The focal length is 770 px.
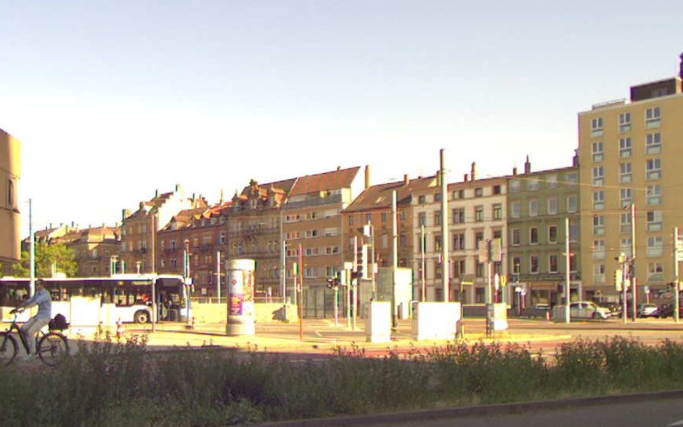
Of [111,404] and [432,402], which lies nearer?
[111,404]

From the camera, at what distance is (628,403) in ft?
35.5

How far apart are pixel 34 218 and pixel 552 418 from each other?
3795 cm

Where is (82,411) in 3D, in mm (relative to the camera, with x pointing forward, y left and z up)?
(7482, 2661, -1953)

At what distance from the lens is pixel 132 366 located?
853 centimetres

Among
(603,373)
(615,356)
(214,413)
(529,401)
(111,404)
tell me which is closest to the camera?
(111,404)

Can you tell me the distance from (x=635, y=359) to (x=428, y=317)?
14.3 metres

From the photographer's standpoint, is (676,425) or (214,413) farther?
(676,425)

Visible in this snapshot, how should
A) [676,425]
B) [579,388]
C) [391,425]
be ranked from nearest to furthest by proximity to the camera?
[391,425], [676,425], [579,388]

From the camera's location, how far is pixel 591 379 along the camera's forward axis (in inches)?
488

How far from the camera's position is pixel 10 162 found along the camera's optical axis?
28.7 metres

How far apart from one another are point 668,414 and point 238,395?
17.6ft

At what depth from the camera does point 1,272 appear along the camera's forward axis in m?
44.1

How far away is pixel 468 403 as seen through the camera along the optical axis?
31.7 ft

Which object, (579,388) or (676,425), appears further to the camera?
(579,388)

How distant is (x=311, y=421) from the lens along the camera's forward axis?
8196mm

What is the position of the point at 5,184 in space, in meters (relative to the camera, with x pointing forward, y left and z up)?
(27.92, 12.86, 1.16)

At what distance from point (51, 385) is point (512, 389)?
6.23 metres

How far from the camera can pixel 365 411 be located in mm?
8716

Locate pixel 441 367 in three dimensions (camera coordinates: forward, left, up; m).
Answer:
(11.39, -1.41, -2.15)

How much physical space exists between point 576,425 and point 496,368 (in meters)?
2.25

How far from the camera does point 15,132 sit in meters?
29.6

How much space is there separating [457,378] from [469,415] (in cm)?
164
